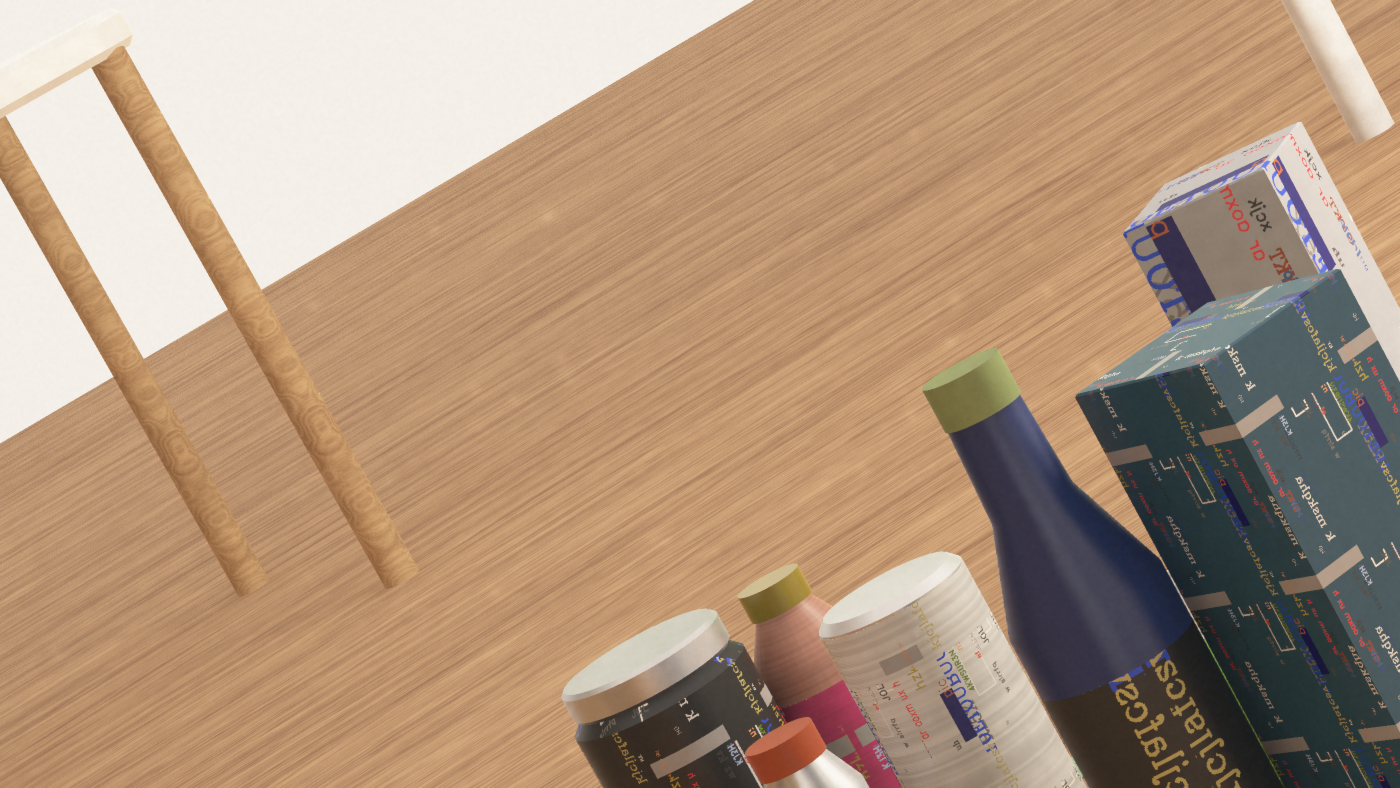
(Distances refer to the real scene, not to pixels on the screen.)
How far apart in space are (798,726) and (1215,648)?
26.9cm

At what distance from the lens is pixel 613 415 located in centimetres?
372.8

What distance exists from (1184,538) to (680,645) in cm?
40.8

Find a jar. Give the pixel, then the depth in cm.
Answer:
[672, 708], 204.3 cm

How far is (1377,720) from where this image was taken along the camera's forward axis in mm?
1653

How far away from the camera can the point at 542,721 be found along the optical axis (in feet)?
9.019

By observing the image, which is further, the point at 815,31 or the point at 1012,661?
the point at 815,31

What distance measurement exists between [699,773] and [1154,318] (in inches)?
37.66

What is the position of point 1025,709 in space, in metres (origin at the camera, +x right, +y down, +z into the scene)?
(0.132, 0.128, 1.960)

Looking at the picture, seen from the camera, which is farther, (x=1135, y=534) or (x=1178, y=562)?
(x=1135, y=534)

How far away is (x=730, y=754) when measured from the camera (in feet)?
6.724

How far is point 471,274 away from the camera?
5.270m

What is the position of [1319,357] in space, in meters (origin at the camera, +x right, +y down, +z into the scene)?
(0.211, -0.012, 1.652)

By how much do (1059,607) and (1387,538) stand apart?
114 millimetres

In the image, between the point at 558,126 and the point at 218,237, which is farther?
the point at 558,126

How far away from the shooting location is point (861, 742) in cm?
210.0

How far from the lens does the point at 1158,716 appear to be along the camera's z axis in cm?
166.9

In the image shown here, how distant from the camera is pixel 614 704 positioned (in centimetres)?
204.9
